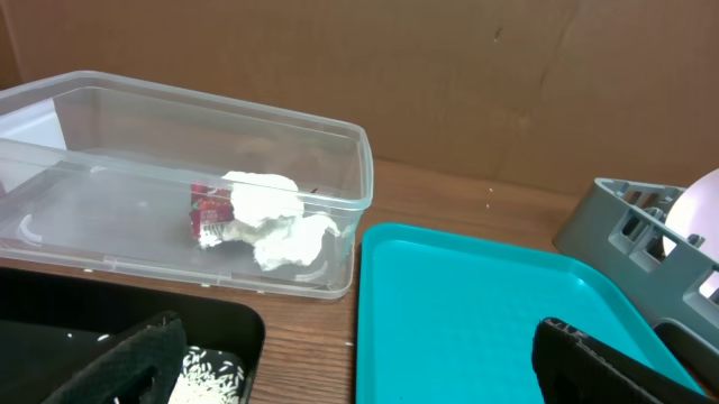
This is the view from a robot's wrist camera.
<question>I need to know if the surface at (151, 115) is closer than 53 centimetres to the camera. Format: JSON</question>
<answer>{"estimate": true}</answer>
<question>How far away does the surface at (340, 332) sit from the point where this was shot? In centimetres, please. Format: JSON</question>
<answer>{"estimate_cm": 29.9}</answer>
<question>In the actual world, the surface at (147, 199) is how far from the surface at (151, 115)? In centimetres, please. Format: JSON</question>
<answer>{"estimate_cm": 18.4}</answer>
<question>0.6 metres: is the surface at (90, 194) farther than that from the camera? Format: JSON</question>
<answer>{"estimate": false}</answer>
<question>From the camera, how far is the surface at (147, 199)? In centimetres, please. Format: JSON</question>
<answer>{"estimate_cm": 26.6}</answer>
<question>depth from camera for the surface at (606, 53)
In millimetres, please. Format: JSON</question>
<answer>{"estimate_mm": 552}</answer>
